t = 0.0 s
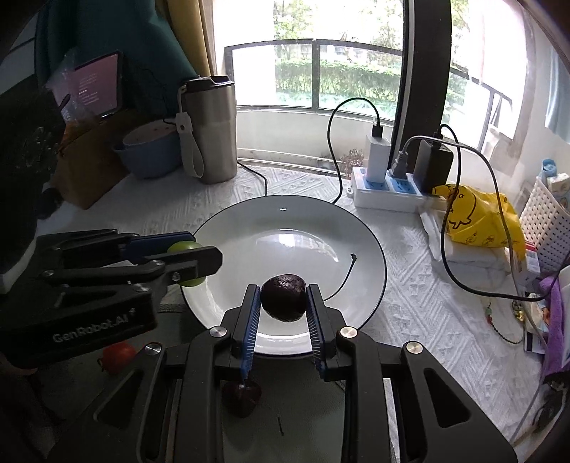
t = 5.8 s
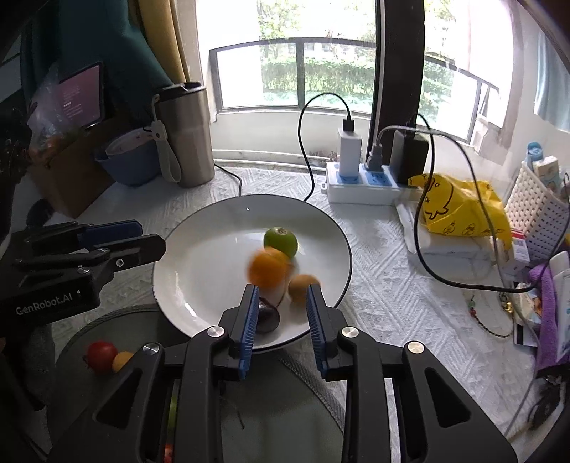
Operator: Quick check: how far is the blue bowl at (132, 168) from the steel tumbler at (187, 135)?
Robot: ~13.3 centimeters
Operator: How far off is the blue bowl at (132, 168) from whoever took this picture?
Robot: ~30.5 centimeters
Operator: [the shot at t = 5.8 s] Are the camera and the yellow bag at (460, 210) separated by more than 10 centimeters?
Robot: yes
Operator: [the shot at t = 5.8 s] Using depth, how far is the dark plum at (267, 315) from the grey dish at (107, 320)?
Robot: ~17.4 centimeters
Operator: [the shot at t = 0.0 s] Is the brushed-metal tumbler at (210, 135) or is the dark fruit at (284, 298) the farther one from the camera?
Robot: the brushed-metal tumbler
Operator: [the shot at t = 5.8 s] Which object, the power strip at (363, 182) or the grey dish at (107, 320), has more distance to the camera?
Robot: the power strip
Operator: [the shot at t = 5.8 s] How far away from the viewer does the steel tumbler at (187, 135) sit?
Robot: ~26.9 centimeters
